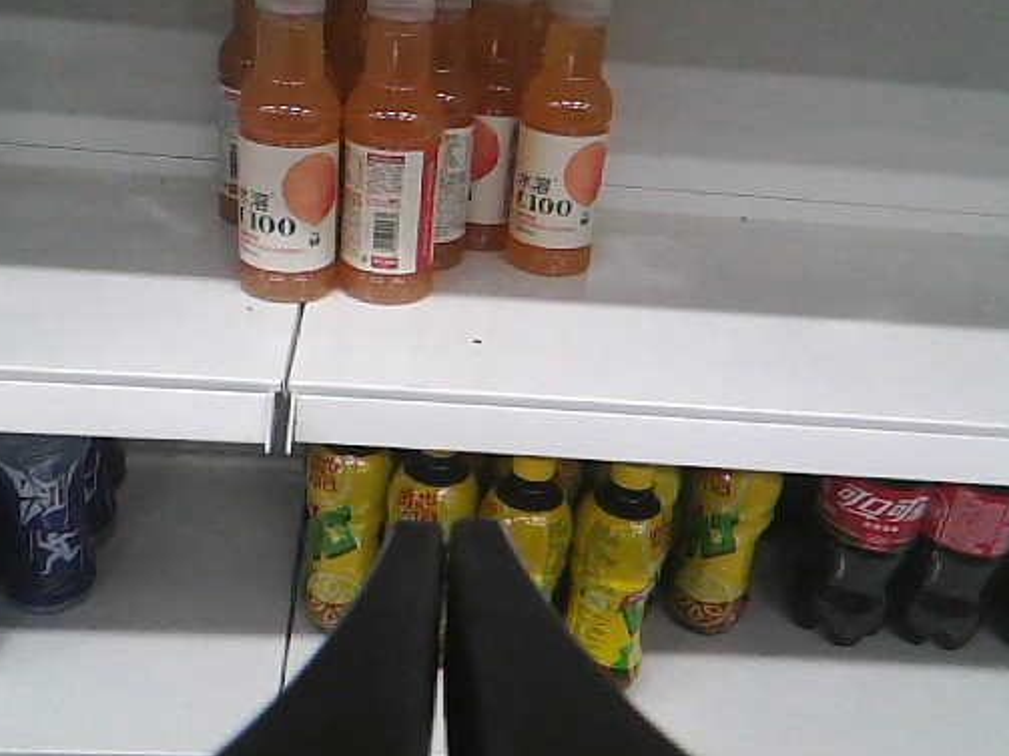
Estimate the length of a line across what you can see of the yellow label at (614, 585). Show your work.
Real size ≈ 5.4 cm
Endpoints: (572, 577), (648, 593)
Size in the image = sqrt((648 - 572)^2 + (593 - 577)^2) = 78 px
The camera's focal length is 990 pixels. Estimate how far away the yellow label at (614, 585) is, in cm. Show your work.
Distance = focal length * real size / size in the image = 990 * 5.4 / 78 = 68.5 cm
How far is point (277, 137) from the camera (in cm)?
59.3
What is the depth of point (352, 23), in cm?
62.0
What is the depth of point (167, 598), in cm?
81.6
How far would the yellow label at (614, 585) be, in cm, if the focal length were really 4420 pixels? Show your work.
Distance = focal length * real size / size in the image = 4420 * 5.4 / 78 = 306.0 cm
